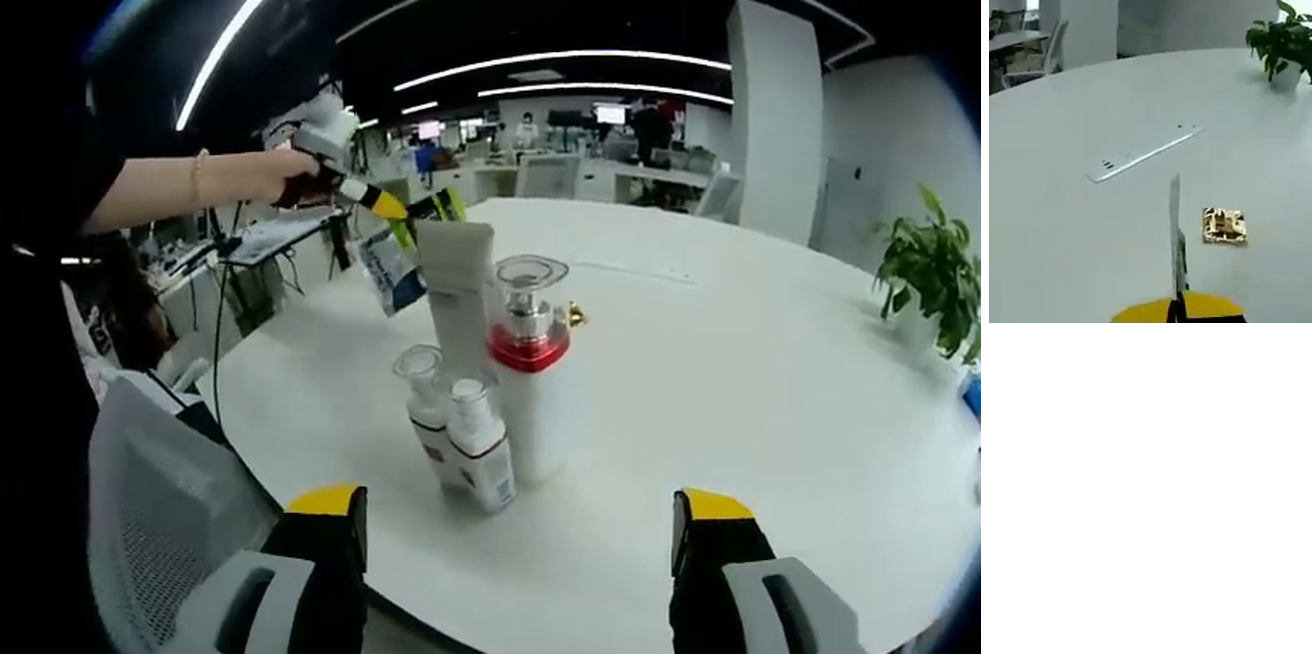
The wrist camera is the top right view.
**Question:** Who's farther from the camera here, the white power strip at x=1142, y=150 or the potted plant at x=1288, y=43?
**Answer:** The potted plant

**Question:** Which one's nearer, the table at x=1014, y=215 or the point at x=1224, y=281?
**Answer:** The point at x=1224, y=281

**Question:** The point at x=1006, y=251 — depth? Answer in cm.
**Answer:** 29.1 centimetres

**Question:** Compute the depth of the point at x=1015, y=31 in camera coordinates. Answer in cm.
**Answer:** 248.2 centimetres

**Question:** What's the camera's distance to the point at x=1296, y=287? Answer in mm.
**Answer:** 261 millimetres

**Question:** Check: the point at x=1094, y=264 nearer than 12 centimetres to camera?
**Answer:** No

